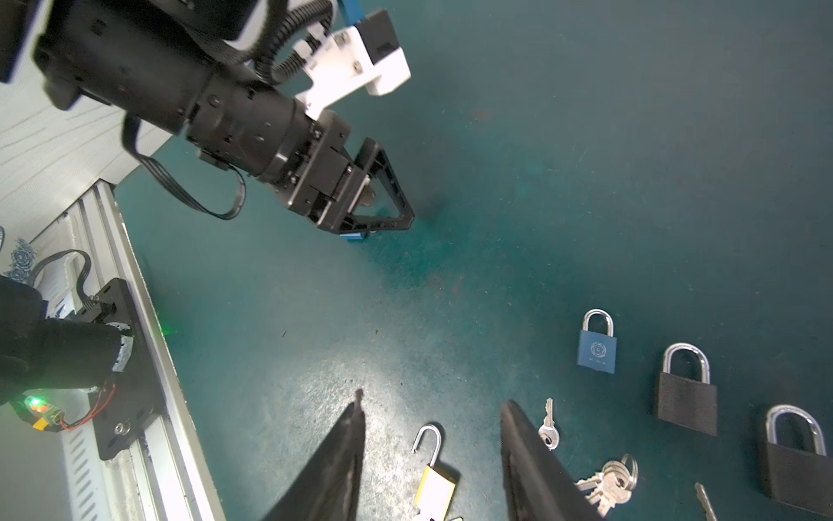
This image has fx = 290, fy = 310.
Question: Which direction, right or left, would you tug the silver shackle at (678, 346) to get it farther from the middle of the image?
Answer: right

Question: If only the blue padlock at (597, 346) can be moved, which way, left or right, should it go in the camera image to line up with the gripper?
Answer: left

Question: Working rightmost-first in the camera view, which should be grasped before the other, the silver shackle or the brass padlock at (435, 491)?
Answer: the silver shackle

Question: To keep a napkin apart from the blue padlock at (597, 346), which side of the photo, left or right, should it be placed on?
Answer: left

